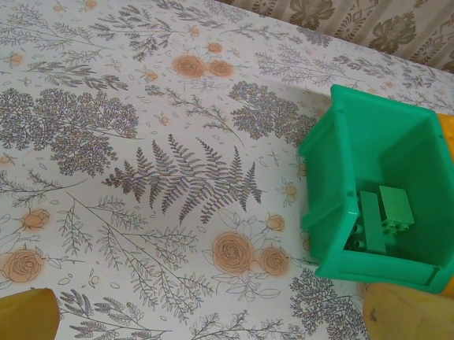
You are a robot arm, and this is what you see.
From where this photo was taken, how far away is the green lego @ (399, 219)? Roughly is fine. -> 30 centimeters
What would the green lego @ (399, 219) measure tip to tip? Roughly is fine. -> 4 centimeters
